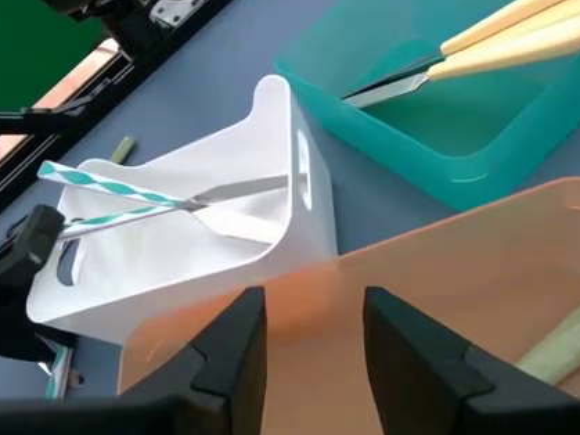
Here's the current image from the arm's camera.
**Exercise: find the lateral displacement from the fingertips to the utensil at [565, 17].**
0.129 meters right, roughly.

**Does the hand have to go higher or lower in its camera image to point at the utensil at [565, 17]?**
Shift up, then it points at the utensil at [565, 17].

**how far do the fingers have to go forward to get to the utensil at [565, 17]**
0.141 meters.

